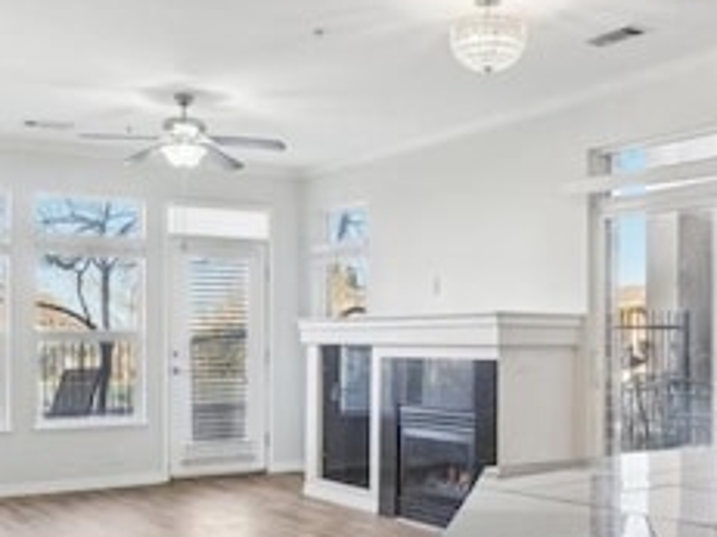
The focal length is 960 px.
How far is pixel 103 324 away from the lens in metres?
8.48

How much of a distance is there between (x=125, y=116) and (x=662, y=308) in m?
4.02

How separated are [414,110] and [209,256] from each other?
3.01 metres

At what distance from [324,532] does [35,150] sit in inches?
160

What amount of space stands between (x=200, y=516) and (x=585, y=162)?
3705mm

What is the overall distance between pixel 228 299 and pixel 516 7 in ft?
17.0

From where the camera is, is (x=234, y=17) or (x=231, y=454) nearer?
(x=234, y=17)

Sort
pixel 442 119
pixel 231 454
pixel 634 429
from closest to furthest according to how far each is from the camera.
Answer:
pixel 634 429
pixel 442 119
pixel 231 454

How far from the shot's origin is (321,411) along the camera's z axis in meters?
7.96

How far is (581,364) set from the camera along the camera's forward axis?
6342mm

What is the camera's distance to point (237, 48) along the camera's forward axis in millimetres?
5468

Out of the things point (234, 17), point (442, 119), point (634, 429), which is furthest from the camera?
point (442, 119)

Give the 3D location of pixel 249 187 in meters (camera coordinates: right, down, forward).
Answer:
(-1.03, -0.76, 9.37)

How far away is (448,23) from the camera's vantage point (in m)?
4.96

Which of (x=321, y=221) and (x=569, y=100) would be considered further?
(x=321, y=221)

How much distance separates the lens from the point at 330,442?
7891 millimetres

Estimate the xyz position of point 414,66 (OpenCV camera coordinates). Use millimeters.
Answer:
(341, -1192, 5800)

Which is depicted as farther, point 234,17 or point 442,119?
point 442,119

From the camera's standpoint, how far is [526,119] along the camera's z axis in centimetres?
695

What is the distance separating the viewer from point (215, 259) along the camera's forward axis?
915 centimetres

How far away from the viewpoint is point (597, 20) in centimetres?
490

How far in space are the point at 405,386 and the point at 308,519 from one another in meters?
1.19

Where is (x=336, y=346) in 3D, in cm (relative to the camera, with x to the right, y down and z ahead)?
(-17, 65, 792)
